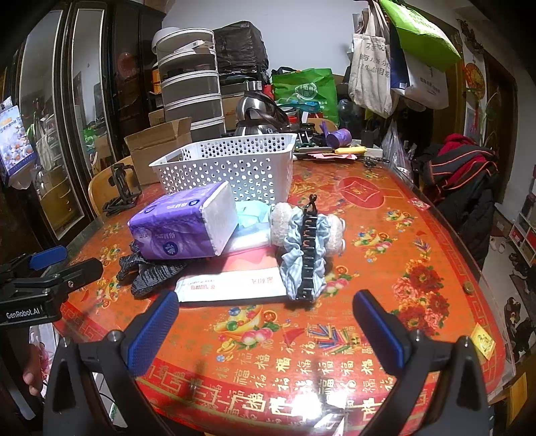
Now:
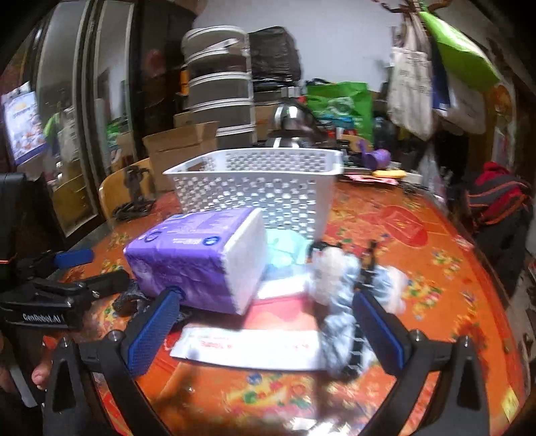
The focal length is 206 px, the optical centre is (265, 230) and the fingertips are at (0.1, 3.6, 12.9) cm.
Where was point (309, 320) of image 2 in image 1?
[271, 260]
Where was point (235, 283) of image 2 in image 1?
[212, 230]
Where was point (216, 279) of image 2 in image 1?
[199, 229]
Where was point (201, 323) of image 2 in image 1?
[190, 274]
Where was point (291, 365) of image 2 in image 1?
[260, 294]
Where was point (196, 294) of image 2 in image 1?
[185, 245]
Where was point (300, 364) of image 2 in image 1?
[267, 293]
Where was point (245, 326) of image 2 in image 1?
[223, 270]
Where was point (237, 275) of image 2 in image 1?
[214, 225]
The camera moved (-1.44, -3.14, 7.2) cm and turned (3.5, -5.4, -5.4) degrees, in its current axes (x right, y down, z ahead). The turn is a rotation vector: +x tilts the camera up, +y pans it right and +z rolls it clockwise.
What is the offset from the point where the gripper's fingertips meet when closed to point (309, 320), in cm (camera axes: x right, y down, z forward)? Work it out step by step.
Same point in image 1: (271, 260)
Lens distortion: too large to triangulate
Estimated depth ~ 18.5 cm
Right of the camera ~ 4.3 cm
Down from the camera ~ 8.8 cm
From the fingertips = (right, down, depth) - fingertips = (4.3, 8.8, 18.5) - (0.1, 3.6, 12.9) = (4.2, 5.2, 5.6) cm
Is that point where the fingertips would close? no
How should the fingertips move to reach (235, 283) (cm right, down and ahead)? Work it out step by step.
Same point in image 1: (212, 230)
Lens distortion: small
Corrected for the turn = (212, 230) rotated by (-3.5, 5.4, 5.4) degrees = (232, 238)
Disparity in y = 238 - 283 = -45 px
Pixels from centre = 238 - 230 = 8 px
Depth = (focal length * move down - pixels from centre * move ahead) / disparity = (206 * (-3.14) - 8 * 7.2) / (-45) = (-646.84 - 57.6) / (-45) = -704.44 / (-45) = 15.7 cm
Right of the camera ~ -2.4 cm
Down from the camera ~ 4.2 cm
From the fingertips = (right, down, depth) - fingertips = (-2.4, 4.2, 15.7) - (0.1, 3.6, 12.9) = (-2.5, 0.6, 2.8) cm
Is that point where the fingertips would close? no
